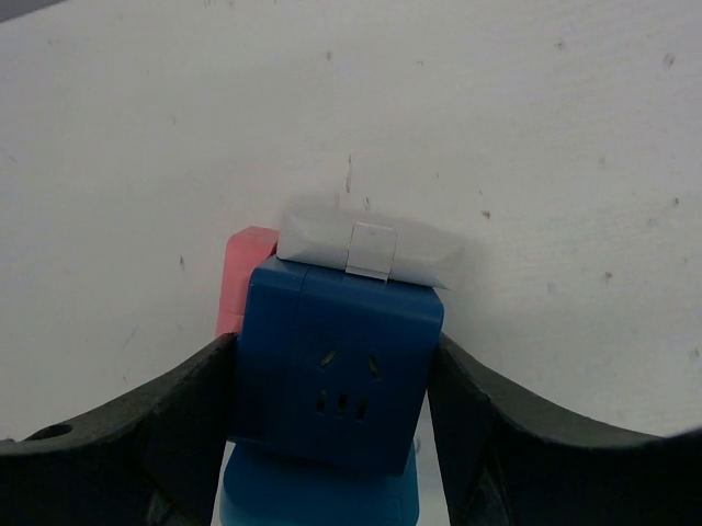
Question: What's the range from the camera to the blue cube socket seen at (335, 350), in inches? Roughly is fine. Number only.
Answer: 5

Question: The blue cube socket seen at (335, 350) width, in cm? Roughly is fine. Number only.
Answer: 6

